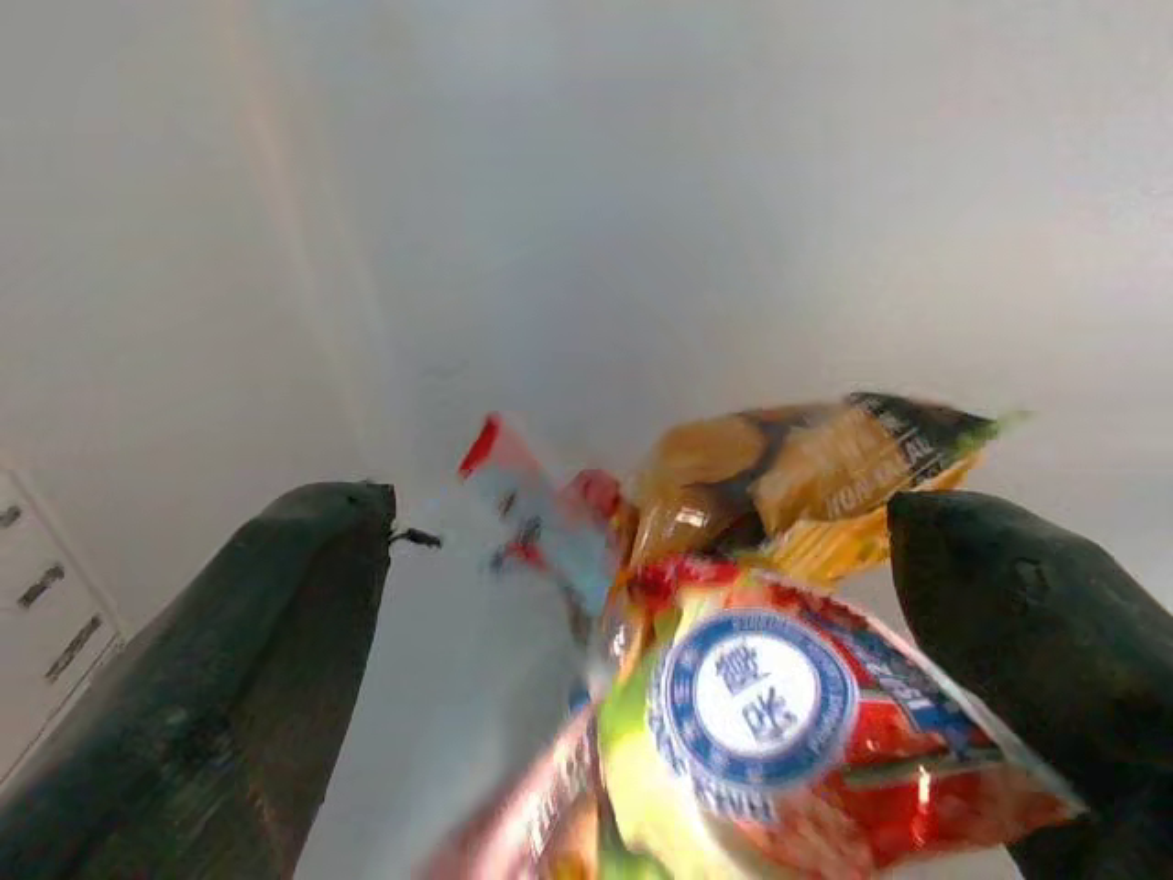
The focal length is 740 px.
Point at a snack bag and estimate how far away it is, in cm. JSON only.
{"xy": [779, 741], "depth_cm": 6.8}
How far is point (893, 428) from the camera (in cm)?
10.3
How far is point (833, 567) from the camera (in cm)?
9.4
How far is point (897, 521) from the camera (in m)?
0.094
